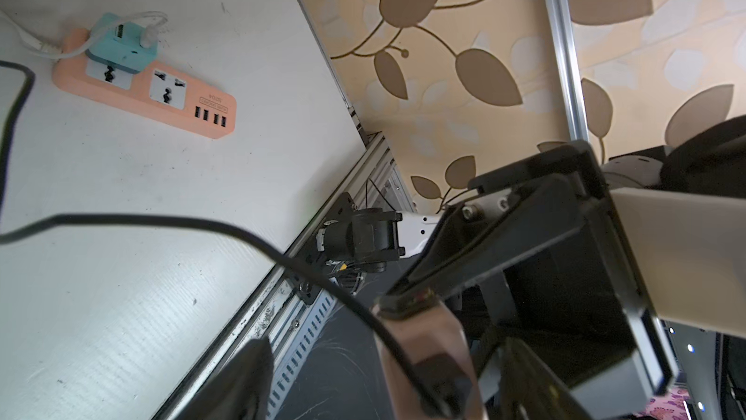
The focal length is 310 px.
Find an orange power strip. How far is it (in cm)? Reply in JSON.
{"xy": [160, 93], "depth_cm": 32.7}
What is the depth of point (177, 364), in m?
0.331
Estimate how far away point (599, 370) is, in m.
0.119
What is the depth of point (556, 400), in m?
0.069
